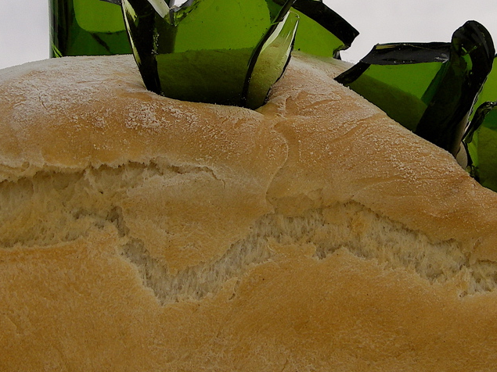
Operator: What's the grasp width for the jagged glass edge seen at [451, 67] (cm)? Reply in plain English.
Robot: The jagged glass edge seen at [451, 67]: about 4.0 cm.
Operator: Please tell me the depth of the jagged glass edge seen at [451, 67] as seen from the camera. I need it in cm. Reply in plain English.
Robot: Depth: 22.6 cm.
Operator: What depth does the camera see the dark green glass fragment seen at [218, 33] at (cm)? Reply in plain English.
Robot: Depth: 21.3 cm.
